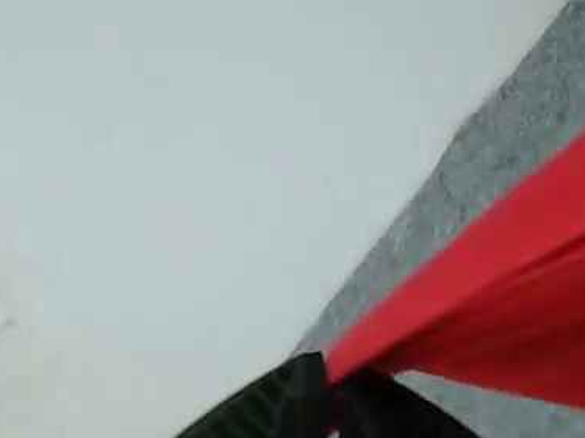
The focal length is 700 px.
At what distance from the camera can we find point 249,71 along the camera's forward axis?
0.401m

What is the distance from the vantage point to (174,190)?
0.444 m

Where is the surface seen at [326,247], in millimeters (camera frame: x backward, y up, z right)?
(-481, -20, 23)

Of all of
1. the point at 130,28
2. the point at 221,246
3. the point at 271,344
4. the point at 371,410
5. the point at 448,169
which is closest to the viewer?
the point at 371,410

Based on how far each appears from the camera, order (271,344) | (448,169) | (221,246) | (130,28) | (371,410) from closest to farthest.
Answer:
(371,410) < (130,28) < (448,169) < (221,246) < (271,344)

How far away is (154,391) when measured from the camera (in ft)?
1.845

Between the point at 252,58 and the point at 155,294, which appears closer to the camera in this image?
the point at 252,58

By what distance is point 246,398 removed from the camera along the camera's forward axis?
0.382 feet

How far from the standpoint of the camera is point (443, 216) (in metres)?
0.416

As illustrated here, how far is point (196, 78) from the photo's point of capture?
0.401m

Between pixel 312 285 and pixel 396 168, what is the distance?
11.0 centimetres

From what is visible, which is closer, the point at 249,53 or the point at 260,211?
the point at 249,53

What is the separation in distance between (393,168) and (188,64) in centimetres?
13.9

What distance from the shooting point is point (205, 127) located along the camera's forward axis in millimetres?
419

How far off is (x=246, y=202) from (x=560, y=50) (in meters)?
0.208

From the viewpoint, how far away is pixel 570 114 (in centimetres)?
35.0

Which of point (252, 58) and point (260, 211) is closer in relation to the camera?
point (252, 58)

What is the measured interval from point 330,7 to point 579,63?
0.439ft

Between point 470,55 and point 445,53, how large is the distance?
0.015 m

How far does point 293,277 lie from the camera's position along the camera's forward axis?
0.496 m

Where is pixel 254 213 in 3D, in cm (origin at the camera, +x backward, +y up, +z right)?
(-46.1, 0.3, -2.5)

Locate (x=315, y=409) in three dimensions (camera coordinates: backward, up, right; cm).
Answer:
(-12.0, -3.3, 0.4)

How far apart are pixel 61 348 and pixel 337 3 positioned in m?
0.310
